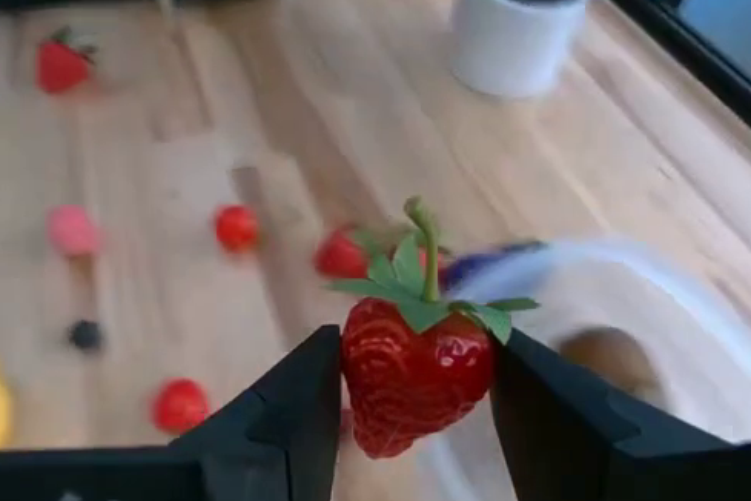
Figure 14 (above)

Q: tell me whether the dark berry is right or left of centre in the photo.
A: left
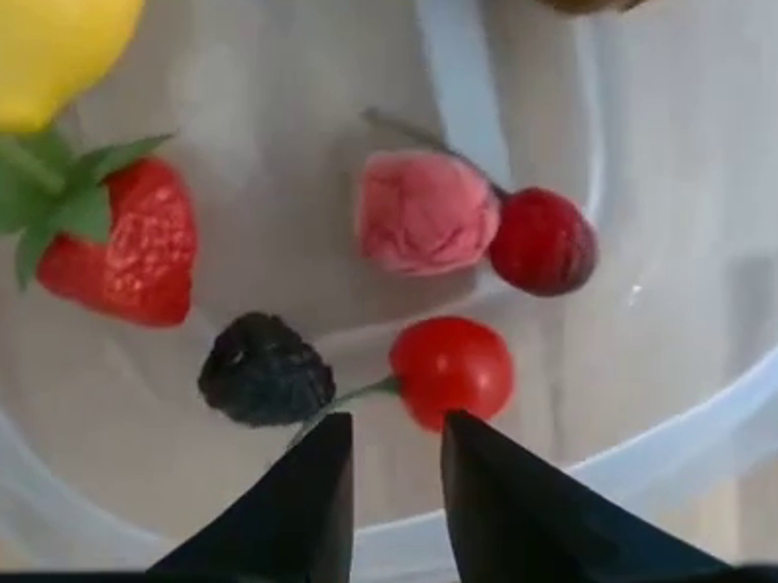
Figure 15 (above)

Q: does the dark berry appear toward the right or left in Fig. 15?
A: left
